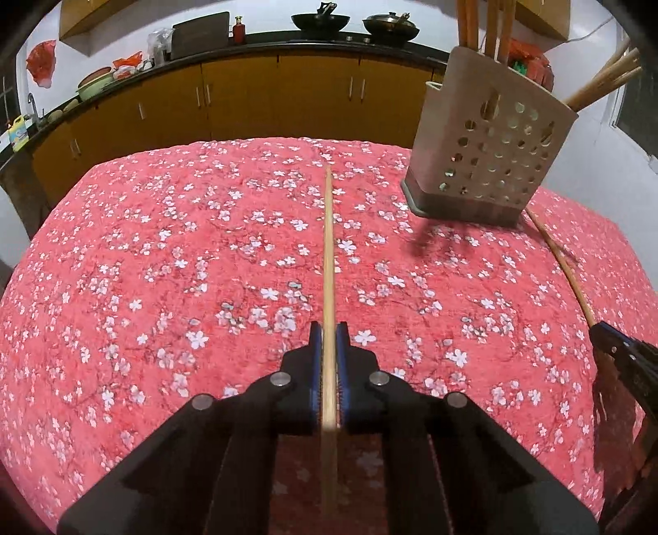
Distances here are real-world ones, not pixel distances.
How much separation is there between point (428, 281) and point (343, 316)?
0.209ft

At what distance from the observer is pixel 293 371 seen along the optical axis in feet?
0.27

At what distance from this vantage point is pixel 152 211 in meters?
0.19

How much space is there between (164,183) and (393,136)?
127.7cm

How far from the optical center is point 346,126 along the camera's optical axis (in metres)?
1.15

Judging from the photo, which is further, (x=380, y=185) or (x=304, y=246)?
(x=380, y=185)

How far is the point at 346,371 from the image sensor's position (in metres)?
0.08

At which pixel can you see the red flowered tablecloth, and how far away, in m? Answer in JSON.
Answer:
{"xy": [164, 268], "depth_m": 0.148}

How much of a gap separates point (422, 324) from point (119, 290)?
20.3 cm

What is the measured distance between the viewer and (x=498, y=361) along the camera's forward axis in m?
0.12

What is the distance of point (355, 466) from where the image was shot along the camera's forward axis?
3.45 inches

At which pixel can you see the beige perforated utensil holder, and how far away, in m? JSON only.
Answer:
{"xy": [489, 152], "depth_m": 0.149}

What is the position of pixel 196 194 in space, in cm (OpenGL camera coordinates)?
(-12.1, 6.8, -20.3)

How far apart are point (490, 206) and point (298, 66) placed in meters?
1.15

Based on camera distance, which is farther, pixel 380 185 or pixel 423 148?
pixel 380 185

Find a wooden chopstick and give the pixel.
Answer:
[327,263]

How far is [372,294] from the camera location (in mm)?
149

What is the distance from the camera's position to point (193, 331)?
123 mm

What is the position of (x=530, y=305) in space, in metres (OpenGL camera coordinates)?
(0.158, -0.028, -0.148)

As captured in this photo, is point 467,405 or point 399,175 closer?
point 467,405
